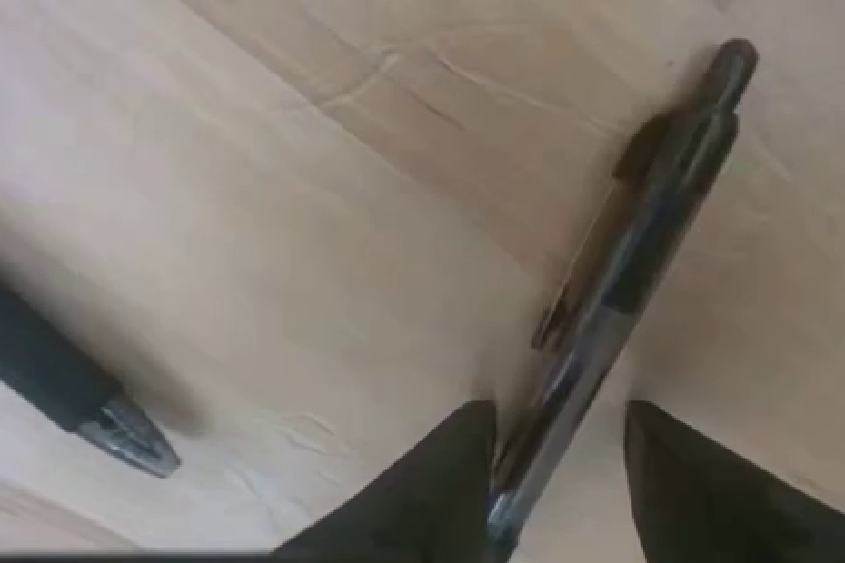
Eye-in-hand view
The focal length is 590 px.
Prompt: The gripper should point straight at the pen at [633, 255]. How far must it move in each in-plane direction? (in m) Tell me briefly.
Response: Slide 0.008m right and 0.034m up.

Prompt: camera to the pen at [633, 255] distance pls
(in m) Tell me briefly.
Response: Approximately 0.092m.

